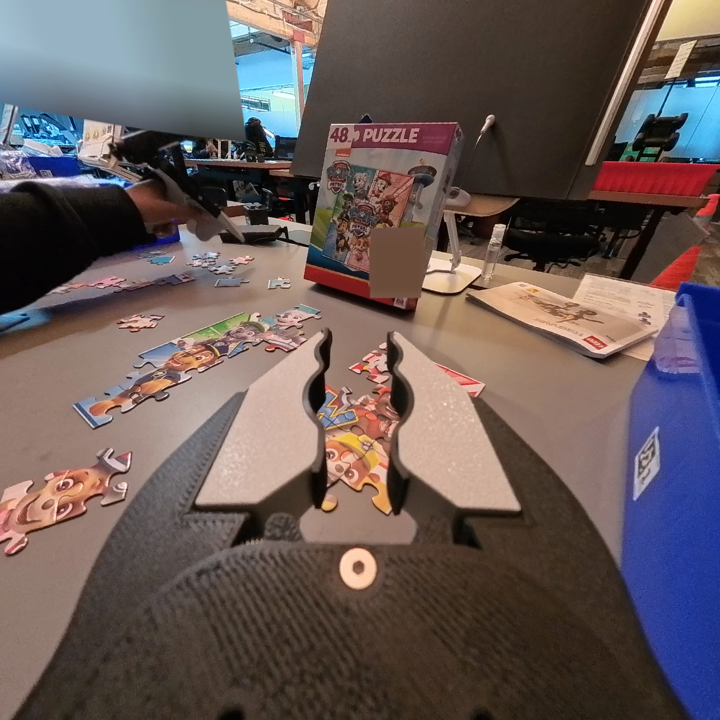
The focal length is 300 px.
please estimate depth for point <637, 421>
The distance from the camera to point <637, 421> is 23.4 centimetres.

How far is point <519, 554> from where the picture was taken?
The camera sees point <519, 554> at a depth of 5.6 centimetres.

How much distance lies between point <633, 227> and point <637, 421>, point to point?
Point <633, 227> and point <637, 421> are 154.7 centimetres apart.

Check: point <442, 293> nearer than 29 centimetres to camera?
No.

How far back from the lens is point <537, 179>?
The estimated depth of point <537, 179> from the camera is 34.4 centimetres.

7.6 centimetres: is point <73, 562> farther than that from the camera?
Yes.

